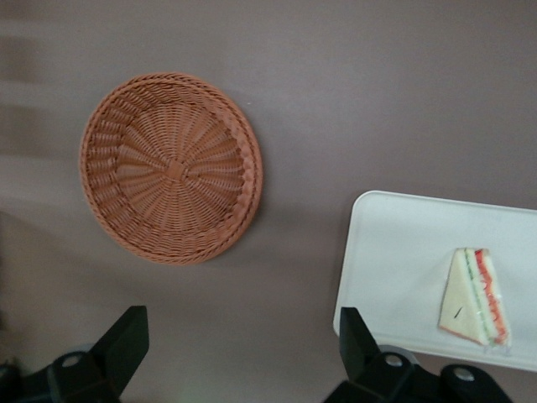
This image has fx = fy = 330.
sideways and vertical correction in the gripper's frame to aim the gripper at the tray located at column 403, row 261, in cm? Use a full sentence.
The alignment correction needed for the tray located at column 403, row 261 in the gripper's frame is 23.2 cm right and 10.0 cm down.
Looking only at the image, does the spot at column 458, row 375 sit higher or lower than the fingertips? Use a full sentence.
In the image, the spot at column 458, row 375 appears lower than the fingertips.
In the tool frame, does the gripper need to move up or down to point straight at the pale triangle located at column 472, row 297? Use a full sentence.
To aim directly at the pale triangle located at column 472, row 297, the end effector must shift, in its own frame, down.
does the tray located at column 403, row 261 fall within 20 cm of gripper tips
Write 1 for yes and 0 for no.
0
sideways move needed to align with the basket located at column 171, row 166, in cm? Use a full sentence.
The lateral shift required before the jaws line up with the basket located at column 171, row 166 is 14.8 cm left.
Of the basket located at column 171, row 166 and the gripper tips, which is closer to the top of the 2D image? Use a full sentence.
The basket located at column 171, row 166 is closer to the top edge than the gripper tips.
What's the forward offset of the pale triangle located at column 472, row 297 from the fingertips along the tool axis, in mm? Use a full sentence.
Along the gripper's pointing direction, the pale triangle located at column 472, row 297 lies ahead of the fingertips by 289 mm.
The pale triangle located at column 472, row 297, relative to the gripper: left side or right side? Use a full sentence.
Measured against the claw, the pale triangle located at column 472, row 297 lies right.
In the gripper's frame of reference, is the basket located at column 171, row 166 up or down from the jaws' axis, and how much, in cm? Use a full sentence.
The up/down move of the end effector in its own frame that lines it up with the basket located at column 171, row 166 is 5.4 cm up.
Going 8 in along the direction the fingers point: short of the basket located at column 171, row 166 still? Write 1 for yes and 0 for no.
1
